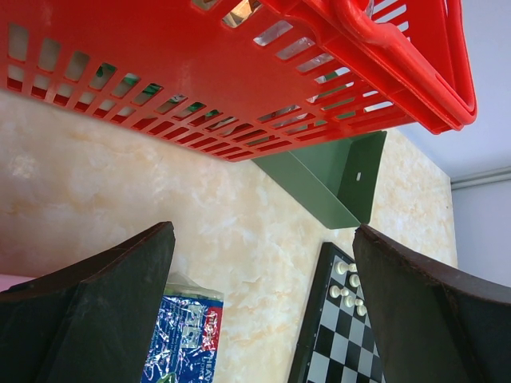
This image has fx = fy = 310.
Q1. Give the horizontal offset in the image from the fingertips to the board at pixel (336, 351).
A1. right: 99 millimeters

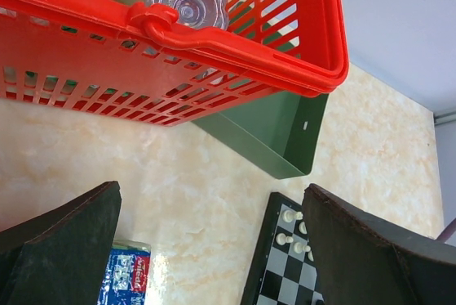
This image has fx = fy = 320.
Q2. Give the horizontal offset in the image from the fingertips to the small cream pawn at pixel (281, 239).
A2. right: 103 millimeters

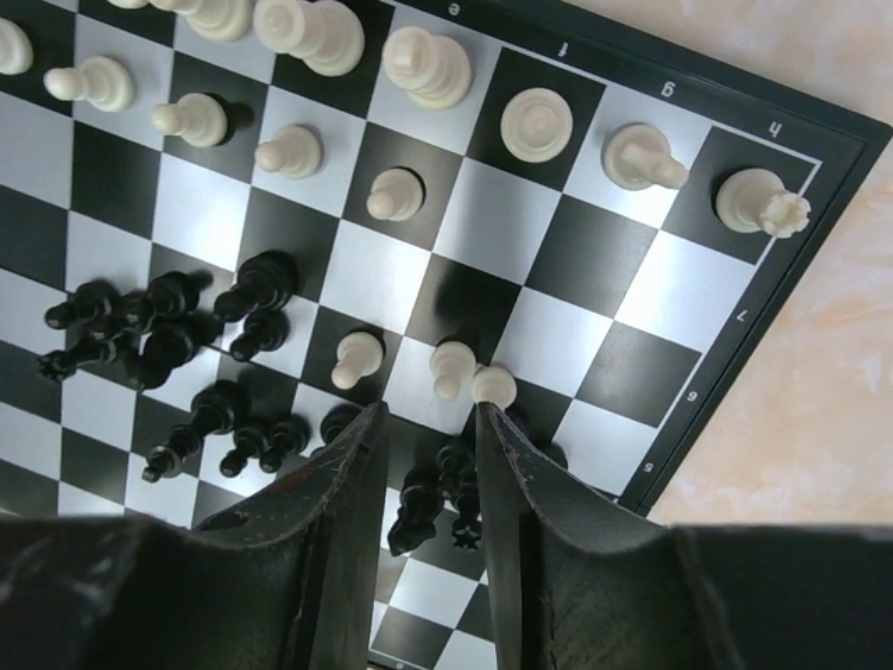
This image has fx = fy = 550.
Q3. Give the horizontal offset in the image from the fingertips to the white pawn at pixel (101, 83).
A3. left: 100 millimeters

